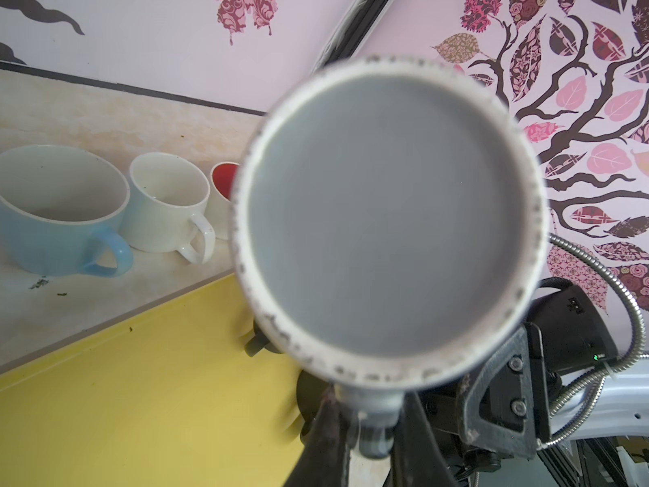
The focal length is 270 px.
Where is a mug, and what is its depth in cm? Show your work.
Location: (57, 191)
Edges: (59, 146), (59, 275)
Apparent span = 275 - 146 = 129 px
Actual span ≈ 11.6 cm
Distance = focal length · actual span / apparent span = 270 · 11.6 / 129 = 24.3 cm
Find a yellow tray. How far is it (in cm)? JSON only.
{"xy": [152, 404], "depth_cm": 26.9}
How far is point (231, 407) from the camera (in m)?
0.31
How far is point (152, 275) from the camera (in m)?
0.33
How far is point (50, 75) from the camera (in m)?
0.40
